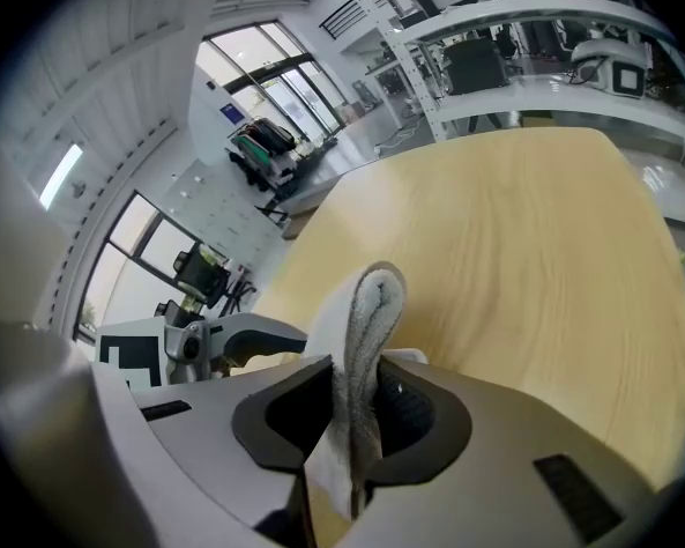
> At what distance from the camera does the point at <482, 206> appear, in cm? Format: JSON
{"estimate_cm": 15}
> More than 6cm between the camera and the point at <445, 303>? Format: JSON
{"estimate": true}
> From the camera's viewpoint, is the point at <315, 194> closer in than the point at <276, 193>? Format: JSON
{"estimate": true}
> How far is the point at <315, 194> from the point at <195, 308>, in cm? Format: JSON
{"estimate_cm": 275}
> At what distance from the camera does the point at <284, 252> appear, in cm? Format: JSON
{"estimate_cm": 238}
